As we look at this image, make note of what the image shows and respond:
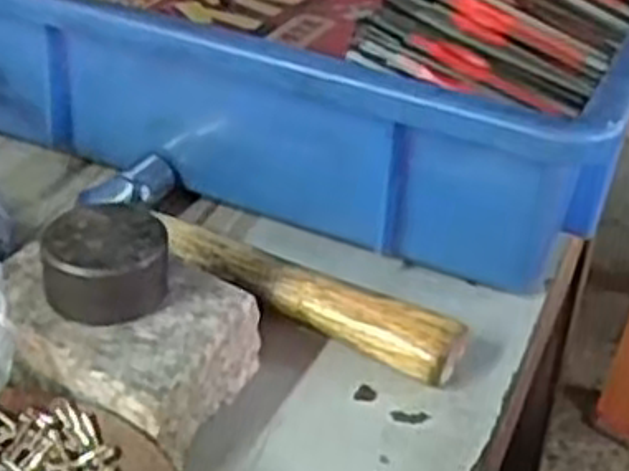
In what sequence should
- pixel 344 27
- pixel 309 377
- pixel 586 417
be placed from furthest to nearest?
pixel 586 417 → pixel 344 27 → pixel 309 377

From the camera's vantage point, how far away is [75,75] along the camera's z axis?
0.413m

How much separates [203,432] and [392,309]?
7.3 cm

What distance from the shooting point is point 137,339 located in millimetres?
307

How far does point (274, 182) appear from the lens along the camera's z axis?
0.410 metres

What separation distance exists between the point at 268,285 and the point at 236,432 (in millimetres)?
59

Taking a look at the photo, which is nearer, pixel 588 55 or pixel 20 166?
pixel 20 166

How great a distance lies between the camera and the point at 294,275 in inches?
14.19

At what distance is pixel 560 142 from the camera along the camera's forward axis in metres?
0.333

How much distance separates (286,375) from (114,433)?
7.1 centimetres

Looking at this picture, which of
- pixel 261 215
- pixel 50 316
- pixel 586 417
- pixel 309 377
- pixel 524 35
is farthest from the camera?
pixel 586 417

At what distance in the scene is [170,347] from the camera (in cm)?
30.4

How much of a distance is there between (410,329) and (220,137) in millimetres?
115

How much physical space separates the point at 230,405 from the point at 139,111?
0.456ft

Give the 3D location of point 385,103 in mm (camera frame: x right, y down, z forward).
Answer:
(23, -44, 351)

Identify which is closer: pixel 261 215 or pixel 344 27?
pixel 261 215

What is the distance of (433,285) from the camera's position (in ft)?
1.294

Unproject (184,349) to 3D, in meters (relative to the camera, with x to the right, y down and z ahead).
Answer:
(-0.038, 0.033, 0.305)

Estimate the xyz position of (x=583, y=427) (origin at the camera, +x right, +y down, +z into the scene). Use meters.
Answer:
(0.332, 0.236, 1.361)

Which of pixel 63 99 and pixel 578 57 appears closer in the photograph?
pixel 63 99

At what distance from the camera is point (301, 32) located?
1.915ft

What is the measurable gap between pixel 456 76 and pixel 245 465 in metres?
0.222

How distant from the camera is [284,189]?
40.9cm
